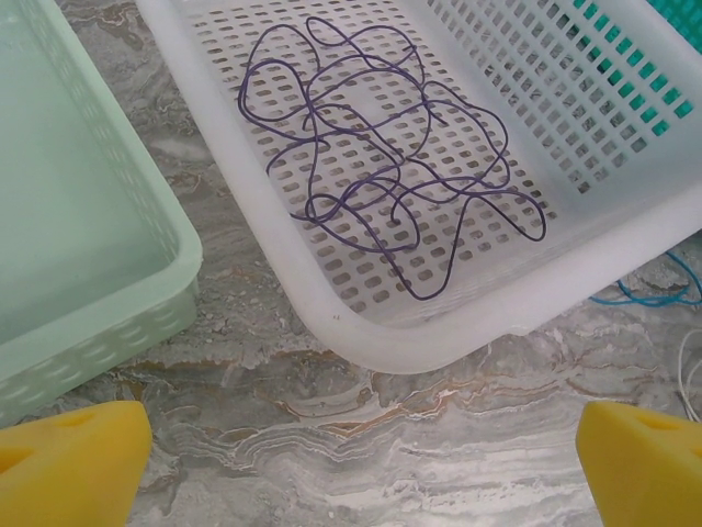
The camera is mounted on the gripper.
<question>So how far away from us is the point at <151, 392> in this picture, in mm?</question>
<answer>Around 206 millimetres.</answer>
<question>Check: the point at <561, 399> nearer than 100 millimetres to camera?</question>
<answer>No.</answer>
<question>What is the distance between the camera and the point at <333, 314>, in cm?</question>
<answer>Around 12.9 centimetres.</answer>
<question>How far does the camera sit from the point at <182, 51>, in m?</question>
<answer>Around 0.162 metres.</answer>
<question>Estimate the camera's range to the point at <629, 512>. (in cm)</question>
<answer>Around 7.8 centimetres.</answer>
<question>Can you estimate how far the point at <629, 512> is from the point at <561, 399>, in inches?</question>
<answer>Around 7.3 inches.</answer>
